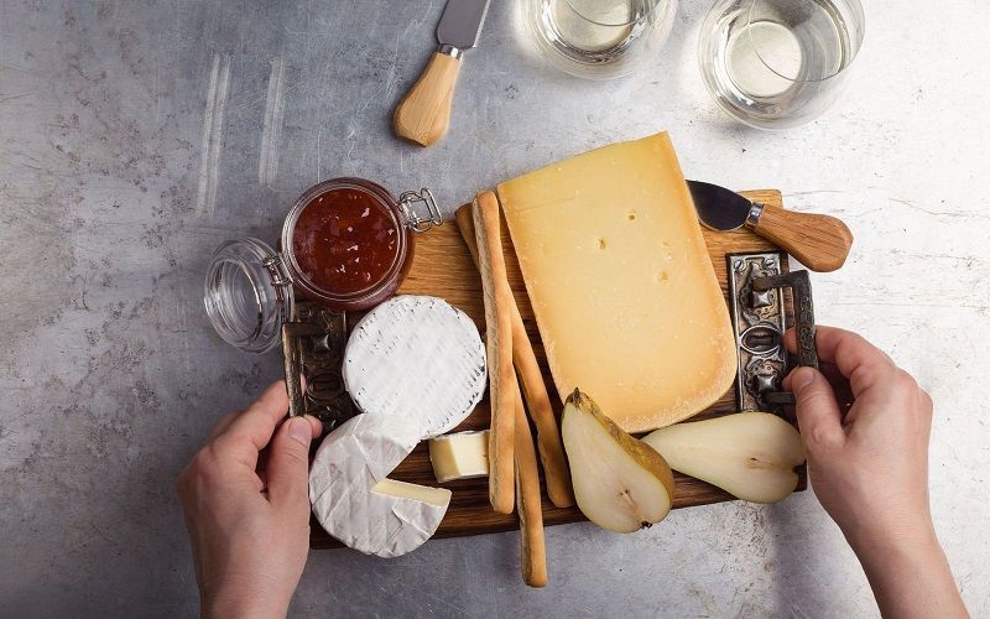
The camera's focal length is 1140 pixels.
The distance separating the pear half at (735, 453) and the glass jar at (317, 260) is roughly 299mm.
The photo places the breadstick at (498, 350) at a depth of 732mm.
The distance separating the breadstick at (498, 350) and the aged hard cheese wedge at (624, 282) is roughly 97mm.
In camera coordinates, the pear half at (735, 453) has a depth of 749mm.
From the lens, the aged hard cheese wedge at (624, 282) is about 754mm away.
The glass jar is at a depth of 698mm.
